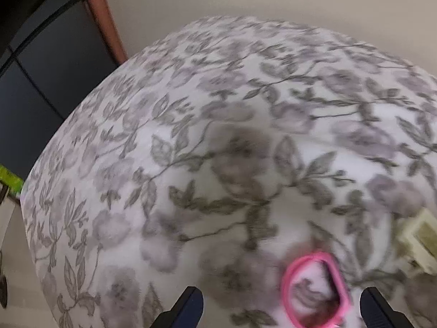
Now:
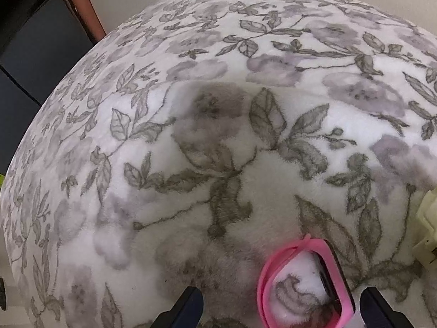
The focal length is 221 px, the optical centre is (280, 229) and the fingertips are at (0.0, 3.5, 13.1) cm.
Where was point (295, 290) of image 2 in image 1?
[308, 289]
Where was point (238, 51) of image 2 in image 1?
[262, 97]
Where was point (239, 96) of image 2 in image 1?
[266, 142]
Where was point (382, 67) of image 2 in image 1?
[380, 113]
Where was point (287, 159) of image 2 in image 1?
[303, 194]
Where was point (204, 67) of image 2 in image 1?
[234, 109]
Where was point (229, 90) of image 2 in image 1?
[258, 136]
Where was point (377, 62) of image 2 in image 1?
[375, 108]
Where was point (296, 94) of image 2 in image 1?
[310, 141]
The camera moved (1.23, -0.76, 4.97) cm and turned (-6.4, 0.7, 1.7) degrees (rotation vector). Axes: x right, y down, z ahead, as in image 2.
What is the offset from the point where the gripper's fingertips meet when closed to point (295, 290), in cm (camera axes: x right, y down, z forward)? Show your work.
Match in image 1: (308, 289)
Lens distortion: small
Corrected for the turn = (308, 289) rotated by (6.4, -0.7, -1.7) degrees = (306, 262)
Shift in y = 262 - 290 = -28 px
Pixels from centre = 262 - 229 = 33 px
Depth = (focal length · move down - pixels from centre · move ahead) / shift = (221 · (-0.76) - 33 · 4.97) / (-28) = (-167.96 - 164.01) / (-28) = -331.97 / (-28) = 11.9 cm
Right of the camera = (x - centre x) · depth / focal length = (295 - 280) · 11.9 / 221 = 0.8 cm
Down from the camera = (y - centre y) · depth / focal length = (290 - 229) · 11.9 / 221 = 3.3 cm
Offset = (right, down, depth) - fingertips = (0.8, 3.3, 11.9) - (0.0, 3.5, 13.1) = (0.8, -0.2, -1.2) cm
Between the fingers? yes
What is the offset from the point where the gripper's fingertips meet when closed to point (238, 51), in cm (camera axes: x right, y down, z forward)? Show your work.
Match in image 1: (262, 97)
Lens distortion: too large to triangulate
Depth ≈ 16.7 cm
Right of the camera ≈ -4.2 cm
Down from the camera ≈ -18.0 cm
Offset = (right, down, depth) - fingertips = (-4.2, -18.0, 16.7) - (0.0, 3.5, 13.1) = (-4.2, -21.5, 3.6) cm
Between the fingers? no
